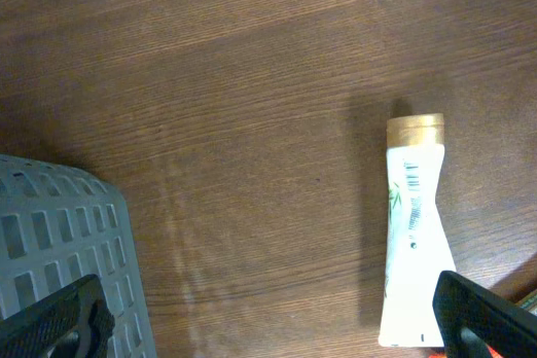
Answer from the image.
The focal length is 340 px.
Between the grey perforated plastic basket and the gold cap, the one closer to the camera is the grey perforated plastic basket.
The true length of the gold cap, not its pixel size, is 4.8 centimeters.
The distance from the camera to the white tube is 29.7 centimeters.
To fit around the gold cap, the fingers should spread 2.6 centimeters.
From the gold cap at pixel (418, 130) to the grey perforated plastic basket at pixel (36, 225) it is 29.9 centimeters.
